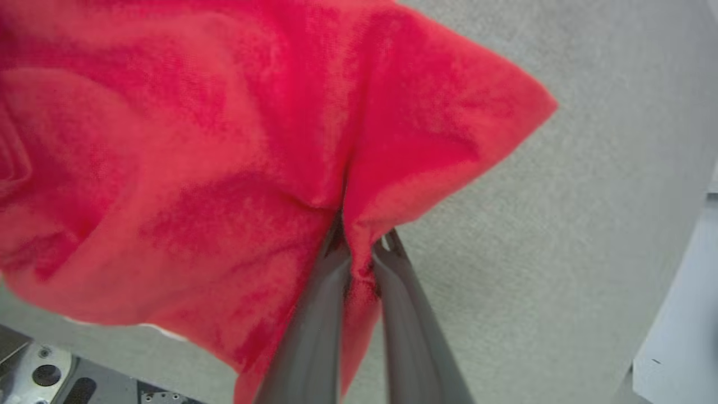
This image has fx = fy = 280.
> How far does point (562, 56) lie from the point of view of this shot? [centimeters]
Its depth is about 14.3 cm.
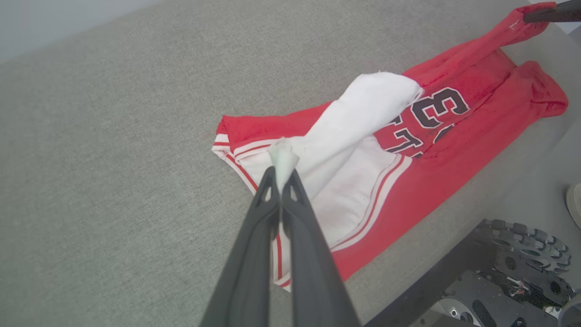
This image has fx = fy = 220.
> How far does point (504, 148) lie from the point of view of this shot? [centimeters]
Its depth is about 28.0 cm.
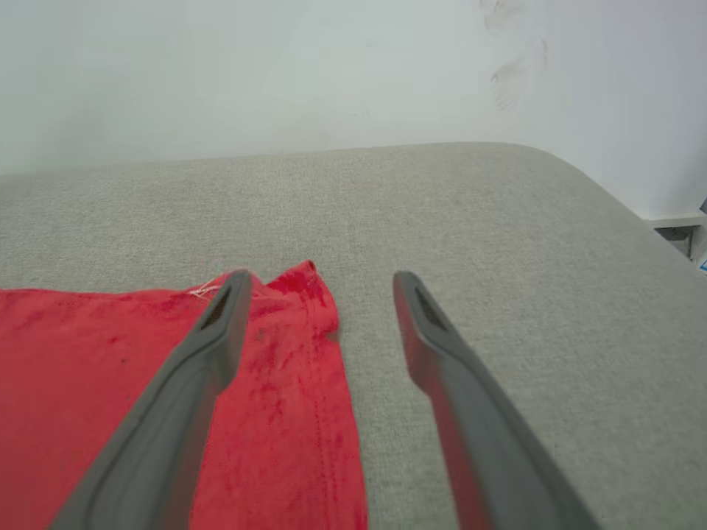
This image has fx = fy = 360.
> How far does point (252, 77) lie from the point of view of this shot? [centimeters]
Its depth is about 49.6 cm.
